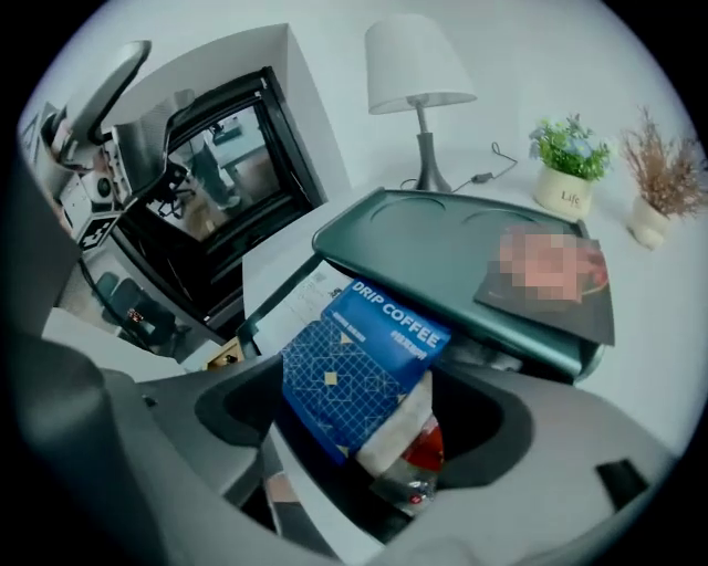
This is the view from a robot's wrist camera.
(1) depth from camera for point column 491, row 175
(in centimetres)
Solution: 29.5 centimetres
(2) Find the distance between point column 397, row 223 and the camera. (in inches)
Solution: 6.4 inches
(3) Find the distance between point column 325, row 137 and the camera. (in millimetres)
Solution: 442 millimetres
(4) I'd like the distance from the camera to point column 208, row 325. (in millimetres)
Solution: 689 millimetres
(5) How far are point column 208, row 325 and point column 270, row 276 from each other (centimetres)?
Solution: 76.4 centimetres
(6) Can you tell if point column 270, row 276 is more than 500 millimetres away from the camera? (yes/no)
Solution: no
